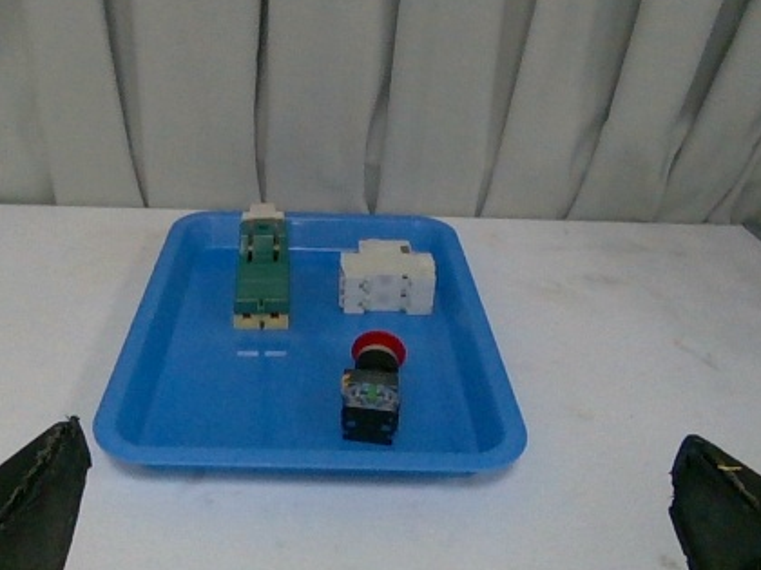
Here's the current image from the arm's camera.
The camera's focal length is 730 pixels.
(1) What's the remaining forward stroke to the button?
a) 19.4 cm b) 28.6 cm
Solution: b
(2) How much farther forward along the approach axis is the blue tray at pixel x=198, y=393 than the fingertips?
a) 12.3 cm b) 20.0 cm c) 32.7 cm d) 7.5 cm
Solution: c
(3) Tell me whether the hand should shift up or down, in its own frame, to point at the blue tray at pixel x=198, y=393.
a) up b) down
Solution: b
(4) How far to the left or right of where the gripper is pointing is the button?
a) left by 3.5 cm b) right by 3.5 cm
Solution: b
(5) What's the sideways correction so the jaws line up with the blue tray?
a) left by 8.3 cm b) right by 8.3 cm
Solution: a
